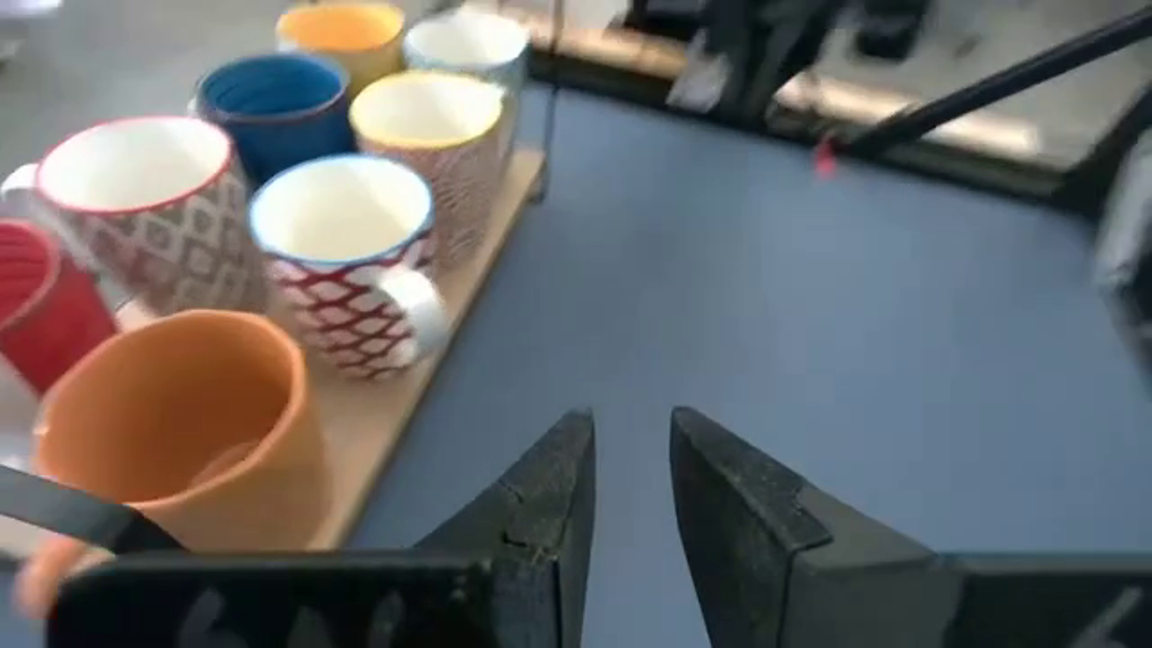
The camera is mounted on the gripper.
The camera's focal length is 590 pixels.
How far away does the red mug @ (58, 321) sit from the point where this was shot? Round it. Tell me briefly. Maybe 23 centimetres.
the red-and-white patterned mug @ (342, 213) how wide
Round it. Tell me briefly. I'd say 7 centimetres.
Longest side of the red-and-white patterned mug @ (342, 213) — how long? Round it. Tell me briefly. I make the red-and-white patterned mug @ (342, 213) about 12 centimetres.
